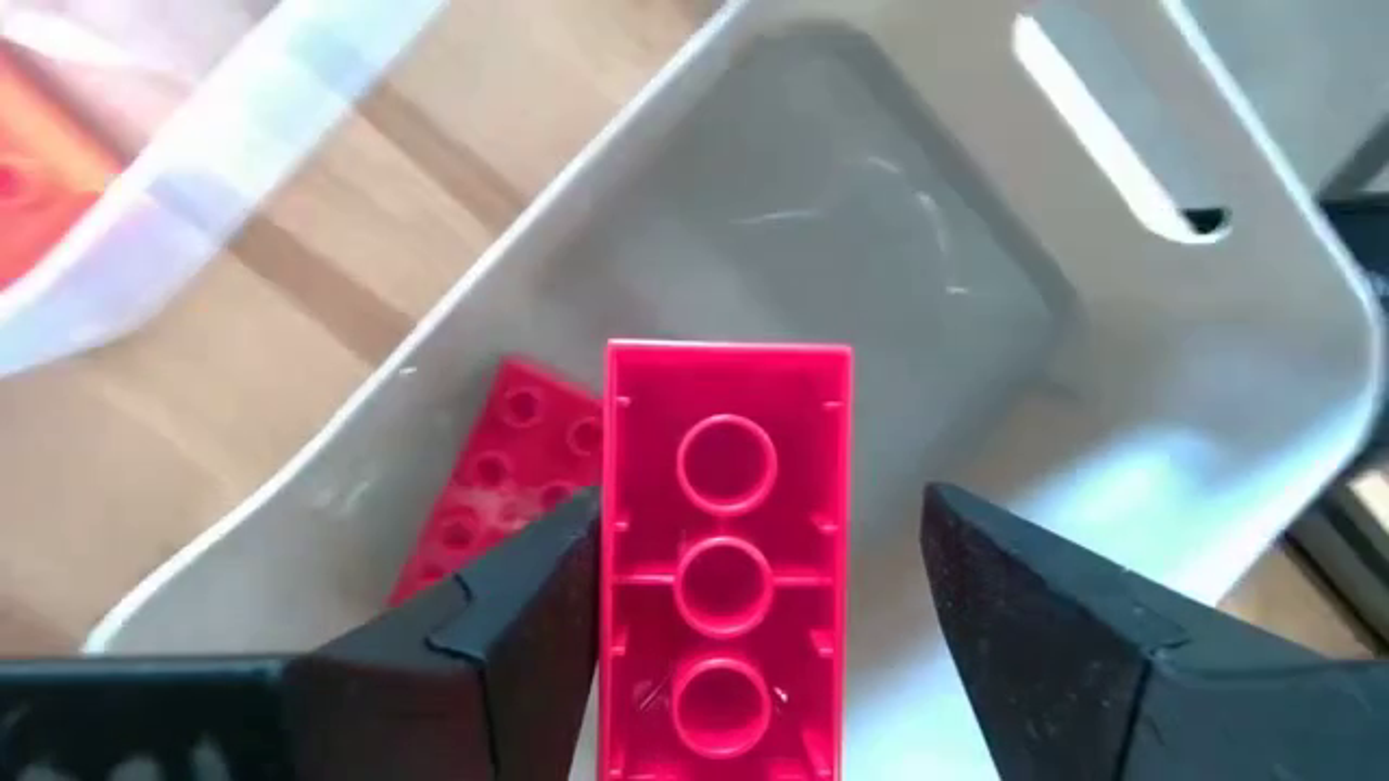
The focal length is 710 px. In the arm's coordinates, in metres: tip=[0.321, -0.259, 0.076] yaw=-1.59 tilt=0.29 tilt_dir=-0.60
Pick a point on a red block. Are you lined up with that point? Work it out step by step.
Red block: at (728, 552)
Where the gripper would land: (777, 511)
Error right in the image ~ -0.011 m
Error up in the image ~ 0.000 m
Image right, in the arm's axes = (cos(yaw), sin(yaw)) = (cos(-1.59), sin(-1.59)) = (-0.019, -1.000)
Image up, in the arm's axes = (-sin(yaw), cos(yaw)) = (1.000, -0.019)
Move = error right * image right + error up * image up = -0.011 * (-0.019, -1.000) + 0.000 * (1.000, -0.019) = (0.000, 0.011) m
Goal = tip + move = (0.321, -0.259) + (0.000, 0.011) = (0.321, -0.248) m
Distance to move = sqrt(0.000**2 + 0.011**2) = 0.011 m
Lined up (within 0.02 m)? 0.011 < 0.02, so yes
